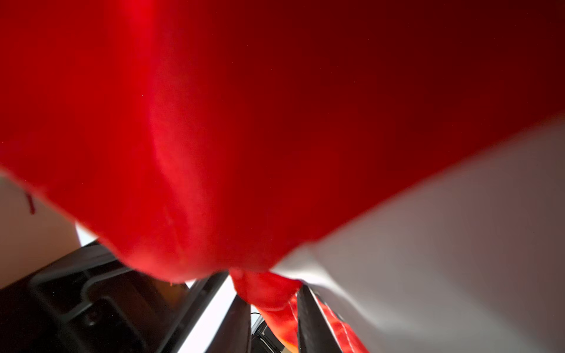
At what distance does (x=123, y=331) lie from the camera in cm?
7.0

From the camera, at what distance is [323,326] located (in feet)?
0.22

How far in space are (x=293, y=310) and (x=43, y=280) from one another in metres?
0.11

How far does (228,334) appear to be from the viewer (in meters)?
0.06

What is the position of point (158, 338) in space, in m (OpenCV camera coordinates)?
(-0.044, 0.056, 0.075)

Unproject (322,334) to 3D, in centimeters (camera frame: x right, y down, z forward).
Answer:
(1.6, 4.7, 6.4)

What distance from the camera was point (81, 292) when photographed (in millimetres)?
64

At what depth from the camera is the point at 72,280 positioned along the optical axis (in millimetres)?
63

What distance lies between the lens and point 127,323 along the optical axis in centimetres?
7.1

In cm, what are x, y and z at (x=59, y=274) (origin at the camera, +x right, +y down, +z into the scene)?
(-6.6, 2.7, 6.1)

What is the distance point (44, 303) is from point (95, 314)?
0.01 metres

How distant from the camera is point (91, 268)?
6.3cm

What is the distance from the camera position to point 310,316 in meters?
0.07

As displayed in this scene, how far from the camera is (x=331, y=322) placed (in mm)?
102
